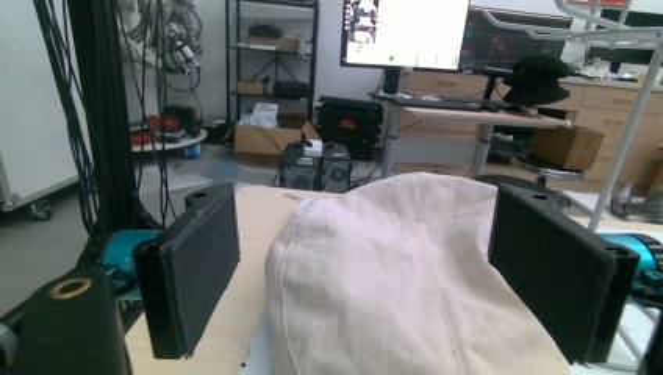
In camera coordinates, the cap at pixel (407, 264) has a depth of 0.2 m.
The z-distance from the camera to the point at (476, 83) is 2.5 m.
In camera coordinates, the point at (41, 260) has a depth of 1.3 m.
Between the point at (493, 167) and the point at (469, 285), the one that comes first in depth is the point at (469, 285).
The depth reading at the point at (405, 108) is 1.5 m.
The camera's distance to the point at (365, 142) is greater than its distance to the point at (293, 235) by 2.7 m.
